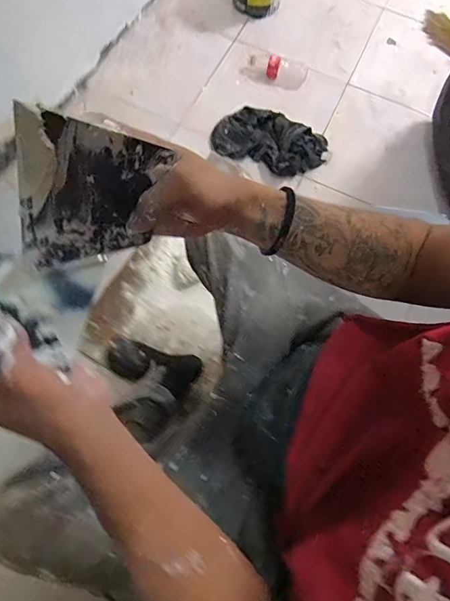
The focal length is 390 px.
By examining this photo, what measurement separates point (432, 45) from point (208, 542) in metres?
1.589

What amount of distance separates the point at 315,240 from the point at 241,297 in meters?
0.212

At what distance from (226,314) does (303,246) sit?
0.722 feet

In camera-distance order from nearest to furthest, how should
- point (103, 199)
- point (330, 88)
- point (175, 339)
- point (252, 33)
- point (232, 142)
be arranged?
point (103, 199) < point (175, 339) < point (232, 142) < point (330, 88) < point (252, 33)

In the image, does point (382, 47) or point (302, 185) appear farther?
point (382, 47)

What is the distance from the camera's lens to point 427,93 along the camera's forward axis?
1.188m

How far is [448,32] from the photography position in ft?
4.227

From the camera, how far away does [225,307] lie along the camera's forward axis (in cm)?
56.1

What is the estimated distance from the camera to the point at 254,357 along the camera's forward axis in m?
0.519

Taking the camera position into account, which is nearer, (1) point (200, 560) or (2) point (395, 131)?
(1) point (200, 560)

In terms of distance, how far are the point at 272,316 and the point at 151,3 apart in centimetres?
132.7

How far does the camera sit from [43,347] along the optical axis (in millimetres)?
300

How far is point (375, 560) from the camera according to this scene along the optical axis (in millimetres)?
239

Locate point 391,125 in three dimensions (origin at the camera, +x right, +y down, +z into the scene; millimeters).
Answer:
(509, -533, 1178)

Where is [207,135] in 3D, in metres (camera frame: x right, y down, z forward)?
(-0.052, -0.492, 1.170)

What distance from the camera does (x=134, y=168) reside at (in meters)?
0.265

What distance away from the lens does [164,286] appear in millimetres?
975

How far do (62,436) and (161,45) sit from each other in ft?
4.446

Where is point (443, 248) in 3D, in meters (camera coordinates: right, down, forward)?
(0.198, -0.047, 0.347)

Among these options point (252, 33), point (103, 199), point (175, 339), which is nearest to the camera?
point (103, 199)

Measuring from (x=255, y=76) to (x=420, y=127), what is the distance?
1.731 feet

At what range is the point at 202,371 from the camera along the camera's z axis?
2.858 ft
